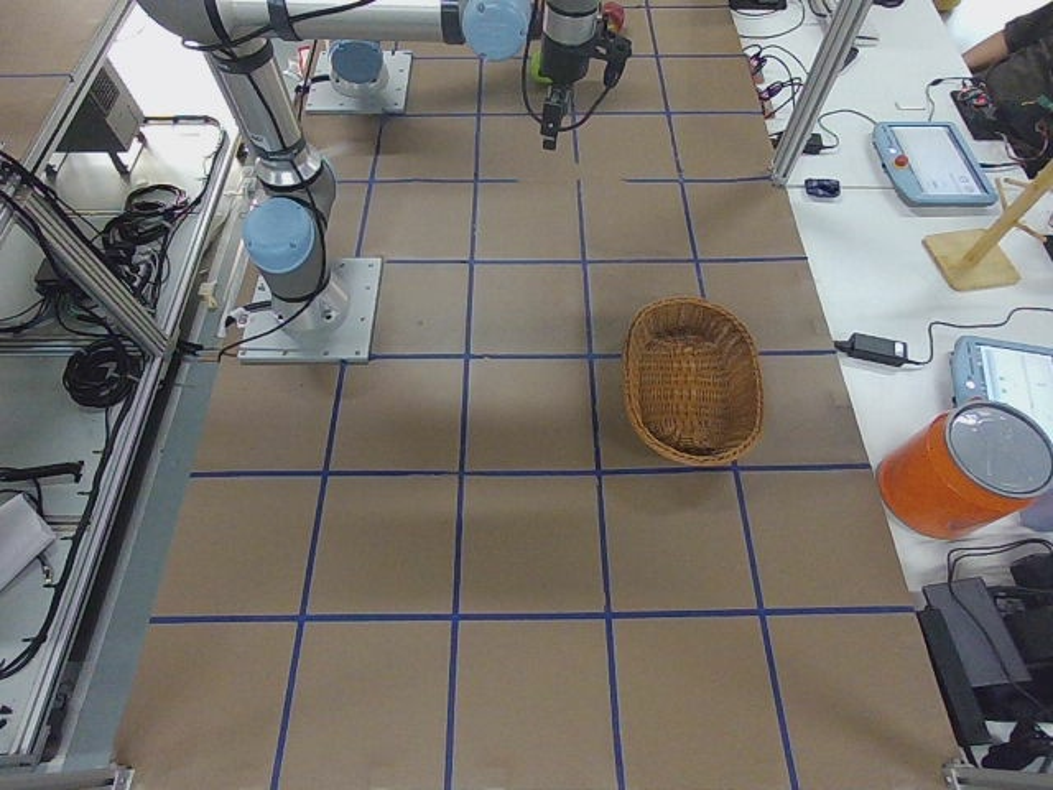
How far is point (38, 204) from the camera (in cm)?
147.0
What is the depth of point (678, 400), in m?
1.112
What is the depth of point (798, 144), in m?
1.296
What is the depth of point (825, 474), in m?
1.057
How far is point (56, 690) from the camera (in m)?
1.522
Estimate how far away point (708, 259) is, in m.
1.298
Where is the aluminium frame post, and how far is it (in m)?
(839, 40), 1.108 m
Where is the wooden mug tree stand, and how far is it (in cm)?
(971, 260), 136.7 cm
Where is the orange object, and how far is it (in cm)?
(969, 468), 92.0 cm
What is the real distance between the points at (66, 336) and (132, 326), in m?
0.322
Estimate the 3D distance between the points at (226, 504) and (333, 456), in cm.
19.0
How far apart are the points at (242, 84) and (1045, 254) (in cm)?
170.8
